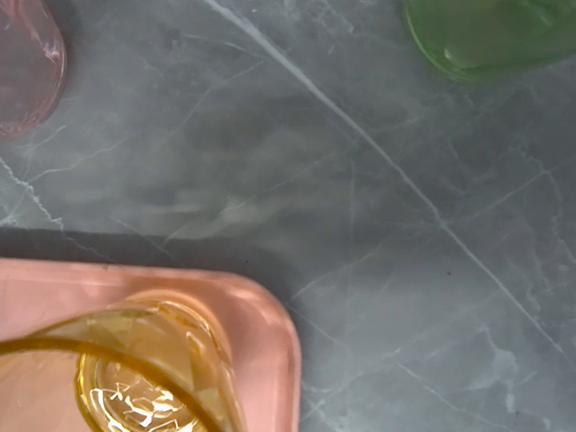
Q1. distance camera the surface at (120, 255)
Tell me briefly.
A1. That's 6.7 inches.

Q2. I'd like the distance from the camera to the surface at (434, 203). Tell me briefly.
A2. Roughly 7.3 inches.

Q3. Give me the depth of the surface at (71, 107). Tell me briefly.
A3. The surface at (71, 107) sits about 6.7 inches away.

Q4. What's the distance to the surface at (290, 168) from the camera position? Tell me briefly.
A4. Maybe 7.0 inches.

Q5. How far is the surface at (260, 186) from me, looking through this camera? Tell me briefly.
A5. It's roughly 7.0 inches from the lens.

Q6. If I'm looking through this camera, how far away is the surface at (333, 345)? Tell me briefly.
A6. Looks like 7.0 inches.

